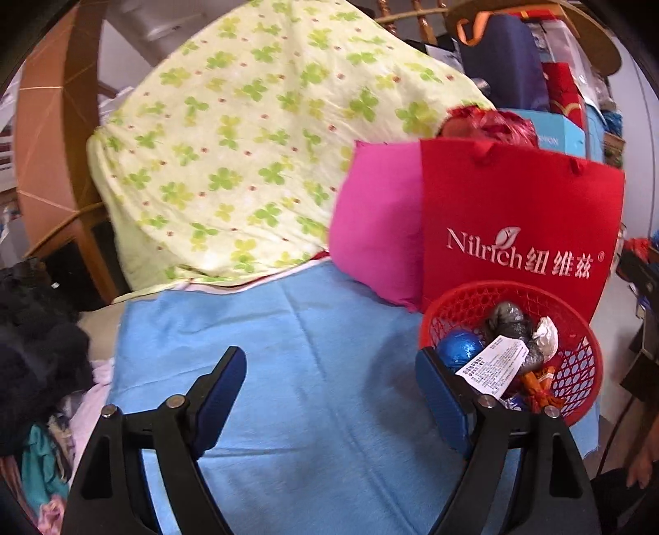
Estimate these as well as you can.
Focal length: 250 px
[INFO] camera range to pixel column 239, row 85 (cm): 72
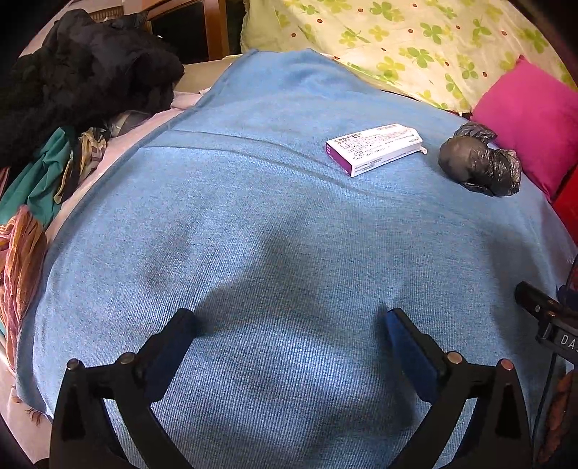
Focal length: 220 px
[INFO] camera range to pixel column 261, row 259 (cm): 13
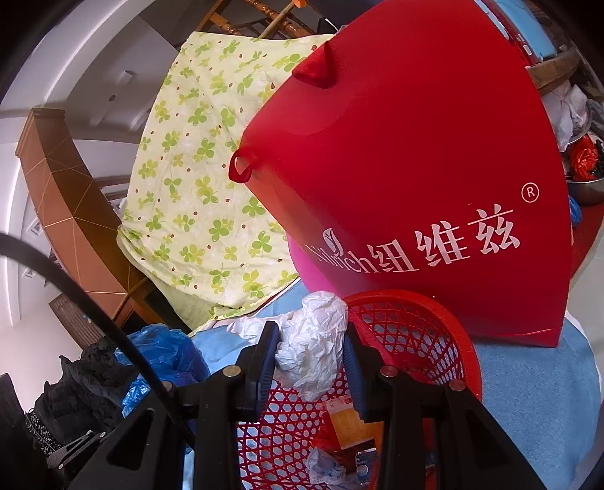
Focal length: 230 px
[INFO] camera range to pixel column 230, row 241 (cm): 102
